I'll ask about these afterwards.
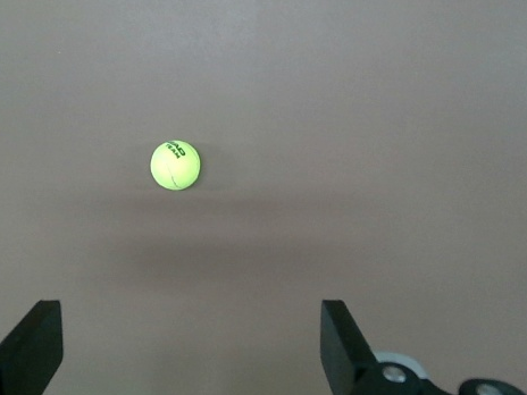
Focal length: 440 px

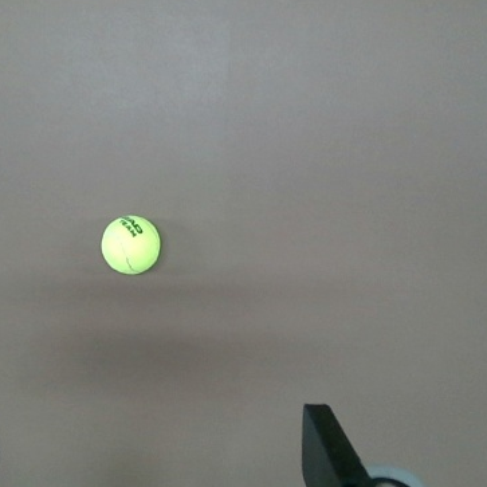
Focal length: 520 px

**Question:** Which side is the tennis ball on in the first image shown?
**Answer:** left

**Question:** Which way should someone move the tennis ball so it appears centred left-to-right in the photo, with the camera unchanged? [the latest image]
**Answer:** right

